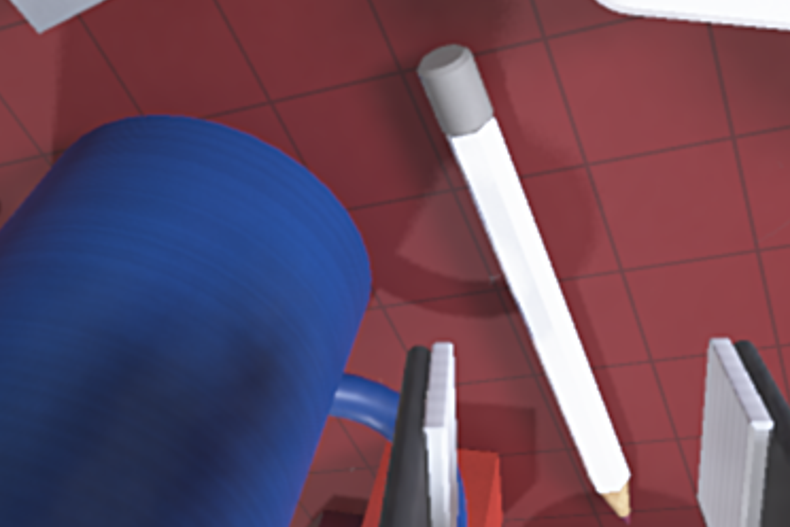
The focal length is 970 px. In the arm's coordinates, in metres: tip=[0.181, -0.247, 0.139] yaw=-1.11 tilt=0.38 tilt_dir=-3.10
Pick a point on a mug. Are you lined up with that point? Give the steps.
Mug: pixel (92, 438)
Spot straight below the gripper: (616, 57)
Error right in the picture ≈ -0.073 m
Error up in the picture ≈ -0.025 m
Picture right, in the arm's axes = (cos(yaw), sin(yaw)) = (cos(-1.11), sin(-1.11)) = (0.445, -0.896)
Picture up, in the arm's axes = (-sin(yaw), cos(yaw)) = (0.896, 0.445)
Move = error right × picture right + error up × picture up = -0.073 × (0.445, -0.896) + (-0.025) × (0.896, 0.445) = (-0.055, 0.054) m
Target = tip + move = (0.181, -0.247) + (-0.055, 0.054) = (0.126, -0.193) m
Length of the move = √((-0.055)² + 0.054²) = 0.077 m
Lined up (within 0.02 m)? 0.077 ≥ 0.02, so no
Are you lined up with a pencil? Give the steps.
Pencil: pixel (523, 260)
Spot straight below the gripper: (616, 57)
Error right in the picture ≈ -0.016 m
Error up in the picture ≈ -0.043 m
Picture right, in the arm's axes = (cos(yaw), sin(yaw)) = (cos(-1.11), sin(-1.11)) = (0.445, -0.896)
Picture up, in the arm's axes = (-sin(yaw), cos(yaw)) = (0.896, 0.445)
Move = error right × picture right + error up × picture up = -0.016 × (0.445, -0.896) + (-0.043) × (0.896, 0.445) = (-0.046, -0.005) m
Target = tip + move = (0.181, -0.247) + (-0.046, -0.005) = (0.135, -0.252) m
Length of the move = √((-0.046)² + (-0.005)²) = 0.046 m
Lined up (within 0.02 m)? 0.046 ≥ 0.02, so no
